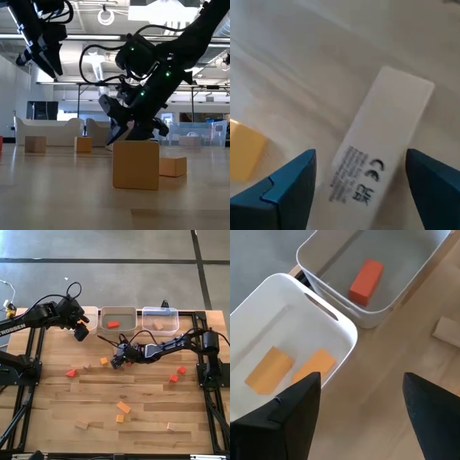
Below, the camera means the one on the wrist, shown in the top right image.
Which way is the printed label at 357,175 from the fingertips, left or right, and how far?
=> 0.003 m to the left
What is the up/down distance the TCP must travel in the tool frame to align with the printed label at 357,175?
=> 0.009 m down
